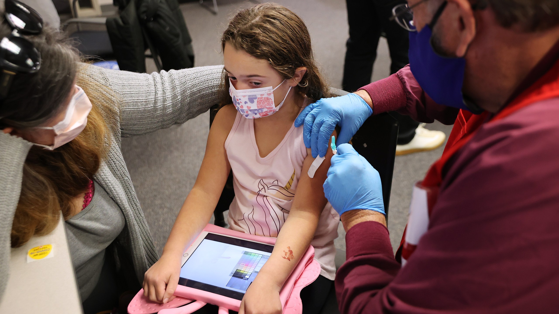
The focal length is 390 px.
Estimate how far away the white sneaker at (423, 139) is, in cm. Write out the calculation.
Edges: (397, 144), (445, 136)
Actual size across the line of sight ~ 32.6 cm
Size in pixels = sqrt((445 - 397)**2 + (144 - 136)**2) = 49 px
Distance from the camera = focal length * actual size / size in pixels = 390 * 32.6 / 49 = 259.5 cm
